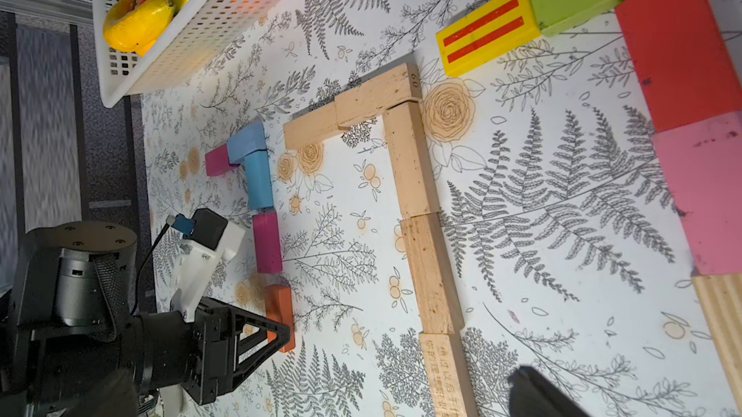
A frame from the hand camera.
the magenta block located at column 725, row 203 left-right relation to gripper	right
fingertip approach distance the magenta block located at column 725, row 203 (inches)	3.0
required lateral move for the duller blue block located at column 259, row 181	left
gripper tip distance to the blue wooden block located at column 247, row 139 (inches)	13.9
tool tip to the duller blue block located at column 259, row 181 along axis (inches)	12.1
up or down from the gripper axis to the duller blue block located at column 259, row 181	down
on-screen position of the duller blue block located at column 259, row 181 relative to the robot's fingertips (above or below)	above
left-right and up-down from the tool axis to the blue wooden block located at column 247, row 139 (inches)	left 3.3 / down 2.8
